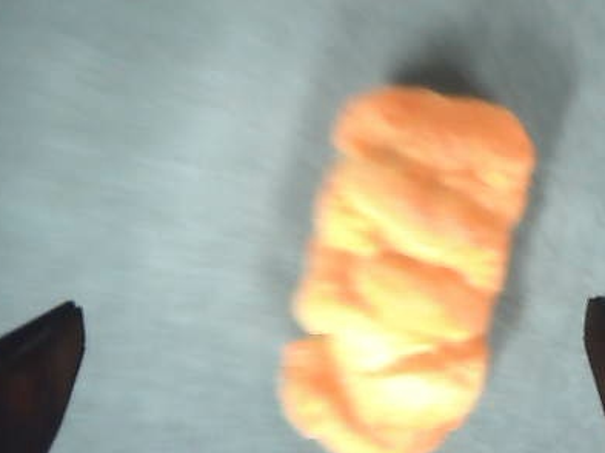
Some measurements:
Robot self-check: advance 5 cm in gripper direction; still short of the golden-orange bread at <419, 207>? yes
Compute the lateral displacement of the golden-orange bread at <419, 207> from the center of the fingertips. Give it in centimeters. 2.2 cm to the right
